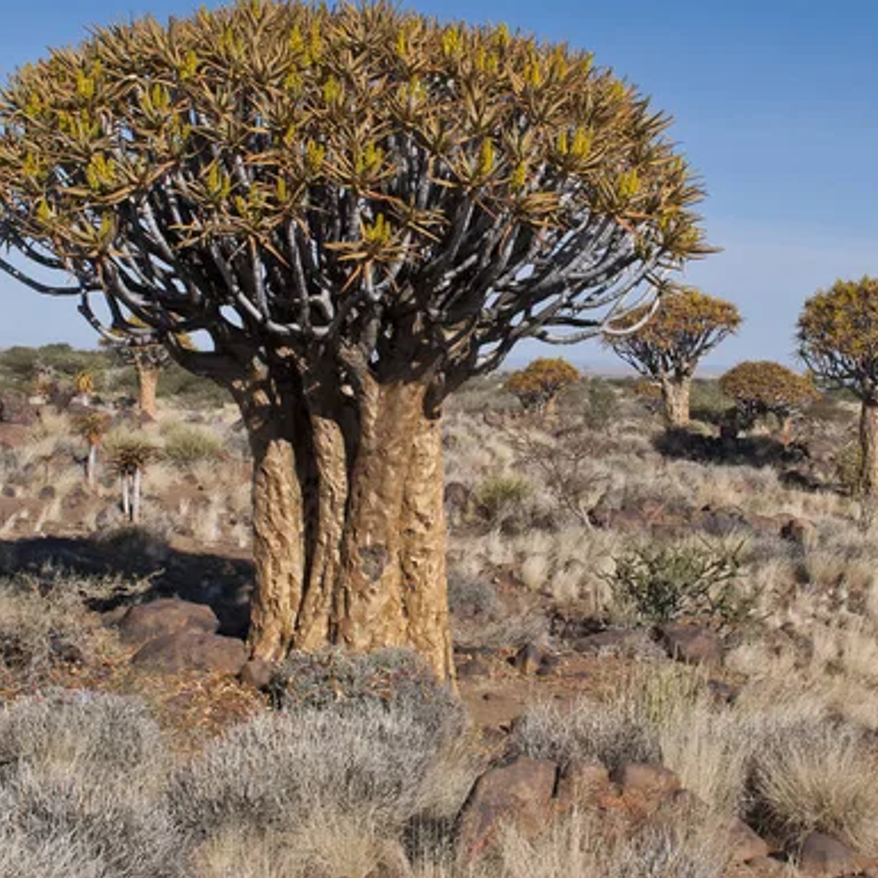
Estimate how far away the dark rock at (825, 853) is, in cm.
482.4
